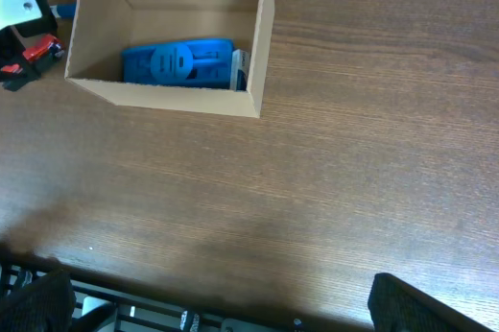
(1) To line the hand up with the box at x=117, y=24, how far left or right, and how far up or down (centimetres)?
Solution: left: 13.6, then up: 7.8
